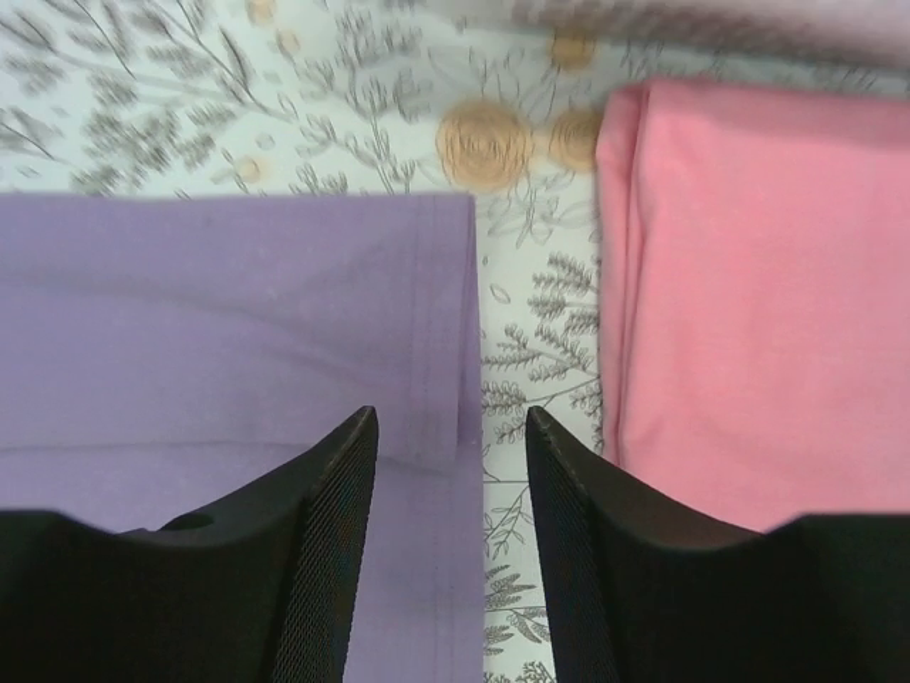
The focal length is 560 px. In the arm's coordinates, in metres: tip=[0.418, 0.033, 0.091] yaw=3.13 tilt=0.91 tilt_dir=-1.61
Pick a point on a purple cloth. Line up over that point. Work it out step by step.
Purple cloth: at (188, 342)
Where the gripper would land: (444, 403)
Error right in the picture ~ -0.102 m
Error up in the picture ~ 0.024 m
Picture right, in the arm's axes = (cos(yaw), sin(yaw)) = (cos(3.13), sin(3.13)) = (-1.000, 0.012)
Picture up, in the arm's axes = (-sin(yaw), cos(yaw)) = (-0.012, -1.000)
Move = error right * picture right + error up * picture up = -0.102 * (-1.000, 0.012) + 0.024 * (-0.012, -1.000) = (0.102, -0.025) m
Goal = tip + move = (0.418, 0.033) + (0.102, -0.025) = (0.520, 0.008) m
Distance to move = sqrt(0.102**2 + (-0.025)**2) = 0.105 m
Lined up before moving (within 0.02 m)? 0.105 >= 0.02, so no
